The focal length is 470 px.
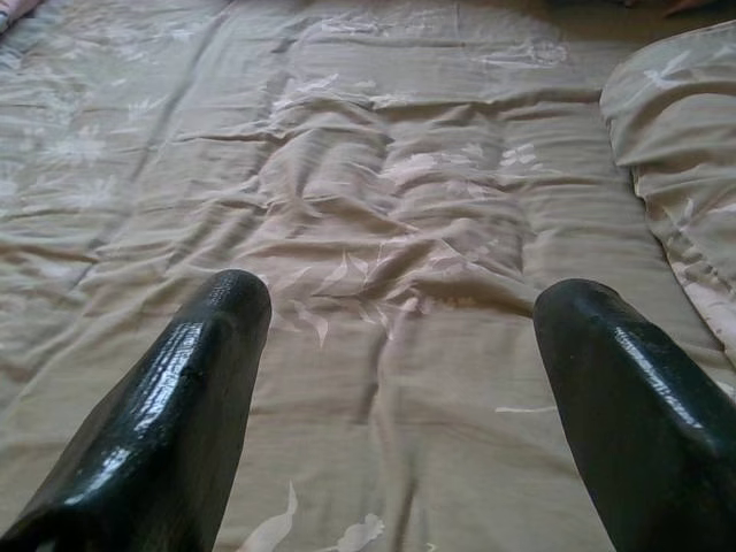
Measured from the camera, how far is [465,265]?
1.296 ft

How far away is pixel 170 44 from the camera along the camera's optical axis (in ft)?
2.318

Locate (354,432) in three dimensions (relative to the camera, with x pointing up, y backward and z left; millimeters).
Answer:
(-106, -307, 9)

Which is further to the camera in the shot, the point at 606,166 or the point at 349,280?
the point at 606,166

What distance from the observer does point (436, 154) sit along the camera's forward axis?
20.27 inches

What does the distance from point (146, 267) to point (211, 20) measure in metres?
0.546

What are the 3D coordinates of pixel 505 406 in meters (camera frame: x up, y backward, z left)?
(-0.090, -0.312, -0.093)

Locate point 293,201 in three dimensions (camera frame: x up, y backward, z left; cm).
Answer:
(7.2, -46.2, 7.5)

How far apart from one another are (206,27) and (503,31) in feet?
1.544

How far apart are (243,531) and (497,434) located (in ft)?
0.548

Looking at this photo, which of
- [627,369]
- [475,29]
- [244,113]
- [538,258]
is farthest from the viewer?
[475,29]

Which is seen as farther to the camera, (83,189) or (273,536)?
(83,189)

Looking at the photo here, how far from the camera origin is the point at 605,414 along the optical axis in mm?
75

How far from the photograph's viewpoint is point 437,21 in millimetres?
723

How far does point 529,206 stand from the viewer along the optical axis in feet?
1.495

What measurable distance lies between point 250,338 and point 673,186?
1.393 feet

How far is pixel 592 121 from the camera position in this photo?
538 millimetres

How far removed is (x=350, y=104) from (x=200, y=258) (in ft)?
0.946

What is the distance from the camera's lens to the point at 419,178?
487 millimetres

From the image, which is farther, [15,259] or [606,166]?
[606,166]

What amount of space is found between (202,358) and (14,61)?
855 millimetres

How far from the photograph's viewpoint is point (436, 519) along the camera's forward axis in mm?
270

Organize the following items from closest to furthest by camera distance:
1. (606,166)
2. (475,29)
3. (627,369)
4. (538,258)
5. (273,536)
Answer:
(627,369) < (273,536) < (538,258) < (606,166) < (475,29)
